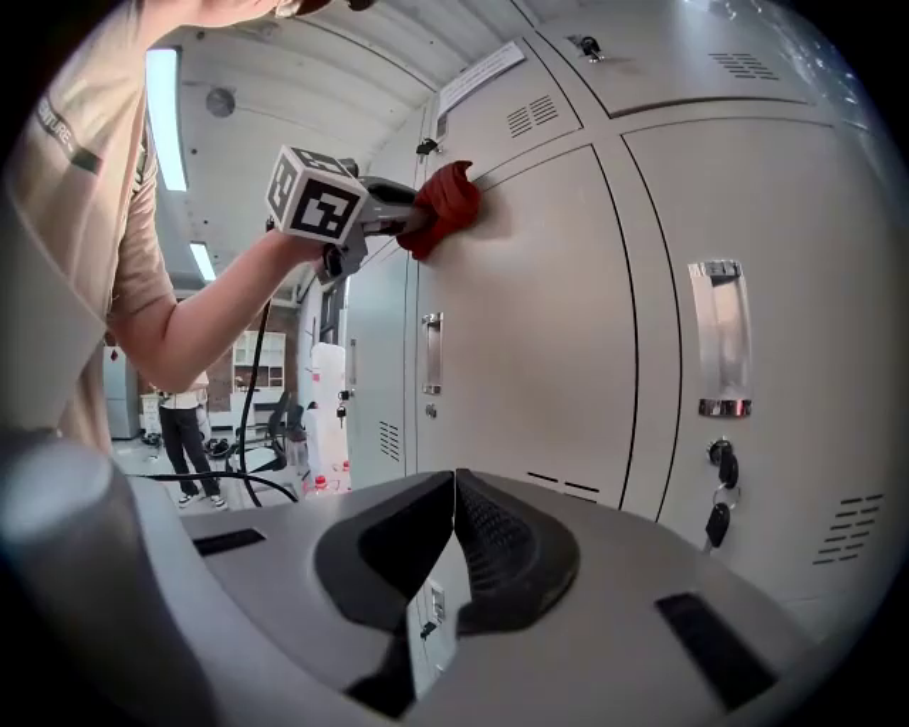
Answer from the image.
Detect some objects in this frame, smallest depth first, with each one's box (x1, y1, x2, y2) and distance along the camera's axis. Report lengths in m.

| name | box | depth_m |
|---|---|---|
| grey metal locker | [410, 146, 636, 507] | 0.192 |
| grey metal locker | [347, 246, 408, 488] | 0.396 |
| black office chair | [284, 405, 305, 443] | 2.186 |

